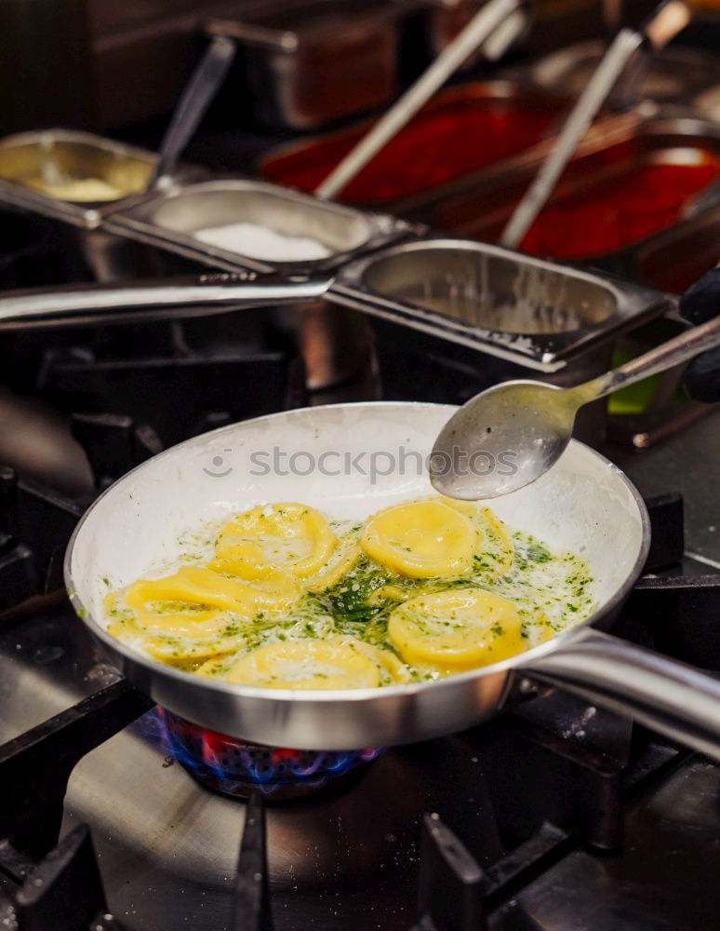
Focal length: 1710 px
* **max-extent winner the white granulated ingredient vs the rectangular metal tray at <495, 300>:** The rectangular metal tray.
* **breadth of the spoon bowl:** 1.8 inches.
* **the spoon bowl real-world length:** 2.9 inches.
